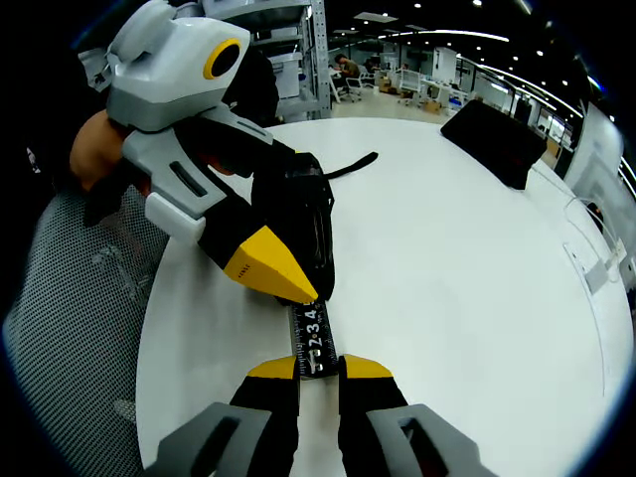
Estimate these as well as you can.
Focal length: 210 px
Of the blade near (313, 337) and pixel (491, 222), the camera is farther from pixel (491, 222).
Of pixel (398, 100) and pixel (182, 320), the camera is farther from pixel (398, 100).
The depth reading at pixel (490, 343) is 0.117 m.
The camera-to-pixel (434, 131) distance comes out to 0.362 m.
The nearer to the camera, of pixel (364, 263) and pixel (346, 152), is pixel (364, 263).
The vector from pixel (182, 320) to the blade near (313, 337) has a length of 0.120 m.
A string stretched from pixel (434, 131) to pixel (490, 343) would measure 0.438 m.
